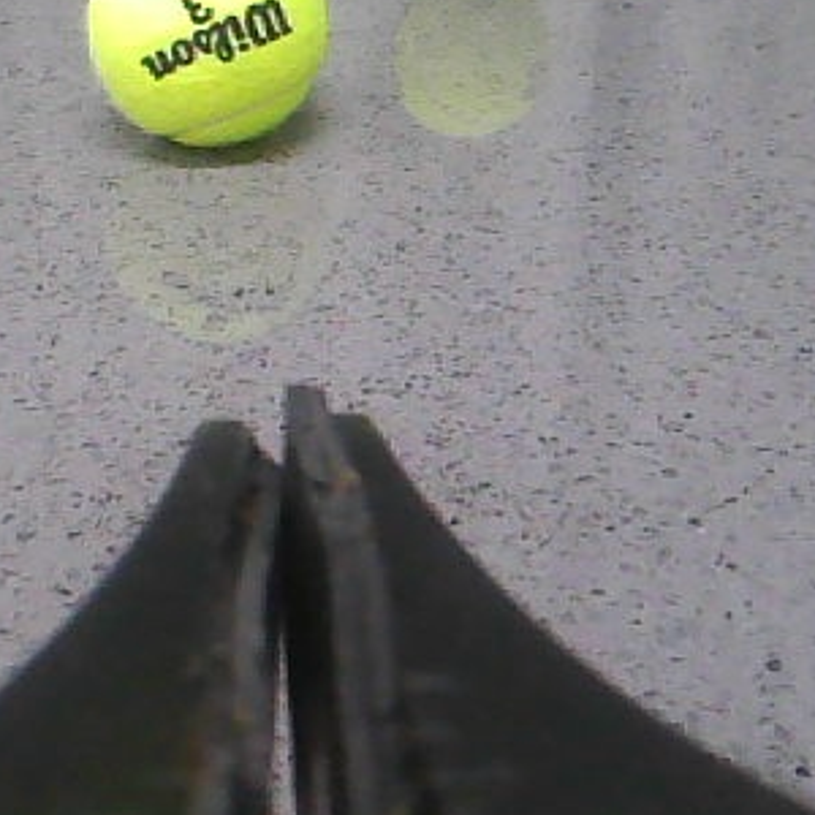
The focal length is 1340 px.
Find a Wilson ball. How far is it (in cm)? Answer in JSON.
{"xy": [210, 4], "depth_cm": 34.7}
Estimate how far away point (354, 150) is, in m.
0.384
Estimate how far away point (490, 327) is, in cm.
29.1
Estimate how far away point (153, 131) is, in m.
0.374
